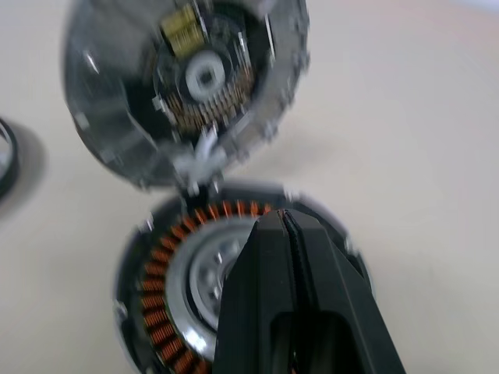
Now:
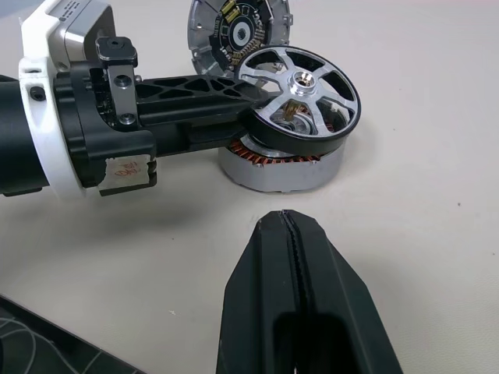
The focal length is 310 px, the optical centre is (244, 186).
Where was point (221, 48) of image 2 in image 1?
[156, 100]
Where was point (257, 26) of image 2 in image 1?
[241, 66]
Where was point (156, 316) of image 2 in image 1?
out of view
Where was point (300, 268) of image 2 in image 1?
on the gripper
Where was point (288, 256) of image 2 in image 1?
on the gripper
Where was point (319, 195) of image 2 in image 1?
out of view
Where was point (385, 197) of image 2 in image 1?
out of view
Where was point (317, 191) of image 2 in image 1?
out of view
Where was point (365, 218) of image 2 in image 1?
out of view
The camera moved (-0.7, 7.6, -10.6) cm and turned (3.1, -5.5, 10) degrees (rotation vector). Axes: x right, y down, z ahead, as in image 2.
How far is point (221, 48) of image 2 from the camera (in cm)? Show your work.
Match in image 1: (156, 100)
Lens distortion: small
With the camera's turn undone = (156, 100) rotated by (-3.1, 5.5, -10) degrees = (177, 133)
Shift in y = 133 - 48 = 85 px
Pixels from centre = 133 - 186 = -53 px
Depth = (focal length · move down - pixels from centre · move ahead) / shift = (310 · 7.6 - (-53) · (-10.6)) / 85 = (2356 - 561.8) / 85 = 1794.2 / 85 = 21.1 cm
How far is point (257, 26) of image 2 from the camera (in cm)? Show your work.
Match in image 1: (241, 66)
Lens distortion: small
With the camera's turn undone = (241, 66) rotated by (-3.1, 5.5, -10) degrees = (251, 85)
Shift in y = 85 - 26 = 59 px
Pixels from centre = 85 - 186 = -101 px
Depth = (focal length · move down - pixels from centre · move ahead) / shift = (310 · 7.6 - (-101) · (-10.6)) / 59 = (2356 - 1070.6) / 59 = 1285.4 / 59 = 21.8 cm
